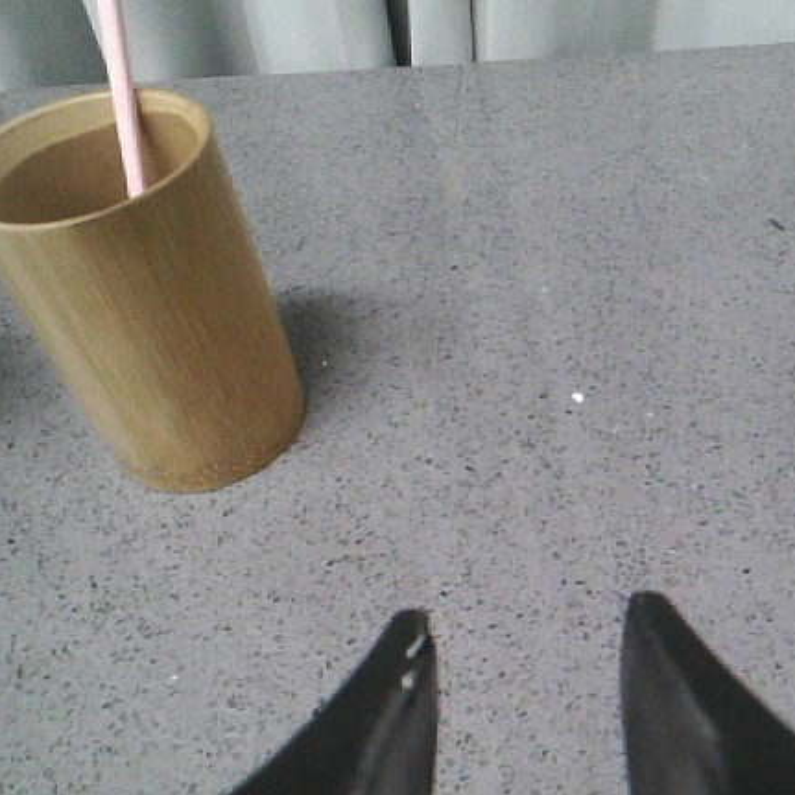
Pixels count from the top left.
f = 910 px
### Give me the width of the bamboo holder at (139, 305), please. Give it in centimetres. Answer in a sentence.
To fit around the bamboo holder at (139, 305), the fingers should spread 7.6 cm.

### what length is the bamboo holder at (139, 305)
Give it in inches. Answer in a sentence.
Physically, the bamboo holder at (139, 305) is about 5.8 in in length.

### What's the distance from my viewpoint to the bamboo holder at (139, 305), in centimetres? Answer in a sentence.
From the viewpoint of this photo, the bamboo holder at (139, 305) is 28.8 cm away.

